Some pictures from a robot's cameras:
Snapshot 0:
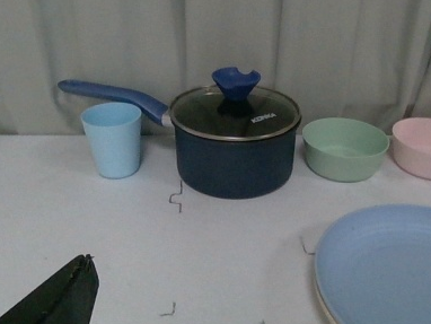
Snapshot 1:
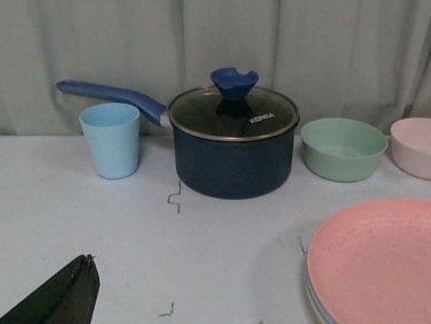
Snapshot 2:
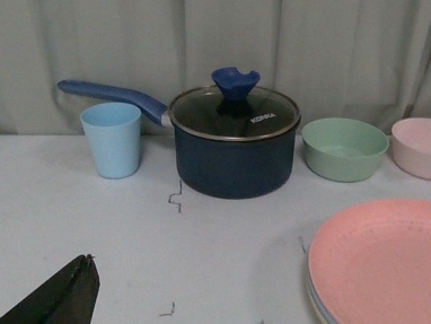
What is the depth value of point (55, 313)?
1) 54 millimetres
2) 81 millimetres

2

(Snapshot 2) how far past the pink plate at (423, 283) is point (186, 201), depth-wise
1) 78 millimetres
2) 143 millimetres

2

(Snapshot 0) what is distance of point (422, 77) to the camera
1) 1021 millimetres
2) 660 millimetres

2

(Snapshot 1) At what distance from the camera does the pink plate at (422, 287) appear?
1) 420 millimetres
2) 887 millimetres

1

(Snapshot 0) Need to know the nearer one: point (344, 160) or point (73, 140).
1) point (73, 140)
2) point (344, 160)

2

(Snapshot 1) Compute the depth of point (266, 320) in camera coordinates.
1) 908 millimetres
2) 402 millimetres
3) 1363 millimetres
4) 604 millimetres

2

